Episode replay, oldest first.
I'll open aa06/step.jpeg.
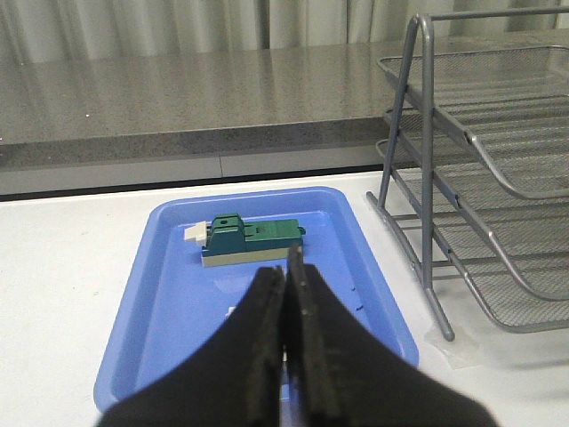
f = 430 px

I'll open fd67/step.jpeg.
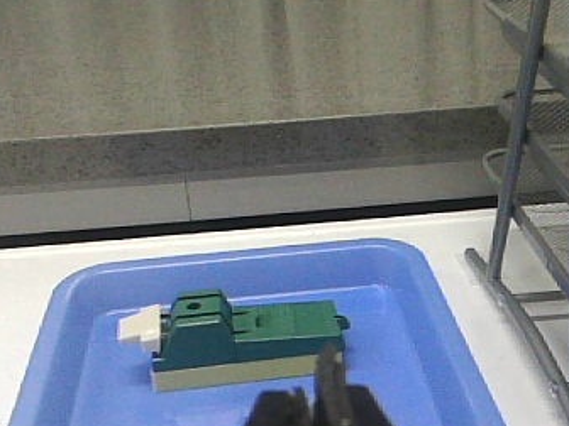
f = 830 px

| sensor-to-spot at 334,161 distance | 699 mm |
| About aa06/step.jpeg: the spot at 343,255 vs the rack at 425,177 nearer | The rack at 425,177 |
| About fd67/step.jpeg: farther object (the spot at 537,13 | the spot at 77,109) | The spot at 77,109 |
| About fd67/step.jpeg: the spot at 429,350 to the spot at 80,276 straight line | 253 mm |
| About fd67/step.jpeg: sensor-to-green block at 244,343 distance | 507 mm |
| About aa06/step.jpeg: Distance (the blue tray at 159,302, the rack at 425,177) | 302 mm |
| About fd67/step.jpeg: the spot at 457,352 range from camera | 486 mm |
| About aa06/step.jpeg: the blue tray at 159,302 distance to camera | 468 mm |
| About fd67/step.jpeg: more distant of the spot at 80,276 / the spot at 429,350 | The spot at 80,276 |
